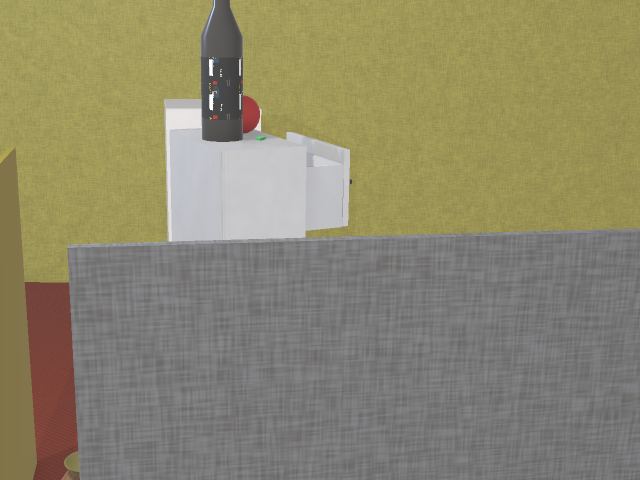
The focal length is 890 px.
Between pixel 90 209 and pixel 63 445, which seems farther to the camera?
pixel 90 209

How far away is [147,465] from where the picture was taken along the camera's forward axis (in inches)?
53.78

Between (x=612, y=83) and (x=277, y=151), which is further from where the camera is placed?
(x=612, y=83)

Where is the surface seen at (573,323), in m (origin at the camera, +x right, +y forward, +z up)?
(0.412, 1.441, -0.136)

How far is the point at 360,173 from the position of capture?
5.299m

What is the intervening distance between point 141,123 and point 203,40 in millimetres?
3718

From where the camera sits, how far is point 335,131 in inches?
205.95

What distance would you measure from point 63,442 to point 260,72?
8.261 feet

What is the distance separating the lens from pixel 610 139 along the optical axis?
17.353ft

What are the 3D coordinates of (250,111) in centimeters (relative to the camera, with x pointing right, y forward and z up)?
(-13.1, 167.8, 24.3)

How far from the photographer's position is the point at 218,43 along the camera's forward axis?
156.6 cm

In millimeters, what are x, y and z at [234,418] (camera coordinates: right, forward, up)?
(-132, 1373, -276)

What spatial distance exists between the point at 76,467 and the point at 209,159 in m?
0.680

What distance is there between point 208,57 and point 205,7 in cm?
362.2

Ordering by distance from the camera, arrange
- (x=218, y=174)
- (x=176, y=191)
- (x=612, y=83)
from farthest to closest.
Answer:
(x=612, y=83) > (x=176, y=191) > (x=218, y=174)

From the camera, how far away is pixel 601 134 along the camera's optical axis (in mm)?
5280

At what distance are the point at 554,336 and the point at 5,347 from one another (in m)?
1.832

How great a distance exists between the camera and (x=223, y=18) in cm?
156.9

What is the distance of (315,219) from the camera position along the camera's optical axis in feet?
5.385

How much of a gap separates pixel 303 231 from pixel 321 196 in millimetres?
76

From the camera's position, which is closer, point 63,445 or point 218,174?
point 218,174

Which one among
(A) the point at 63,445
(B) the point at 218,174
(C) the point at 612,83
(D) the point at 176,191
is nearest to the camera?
(B) the point at 218,174

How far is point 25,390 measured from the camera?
3062 mm
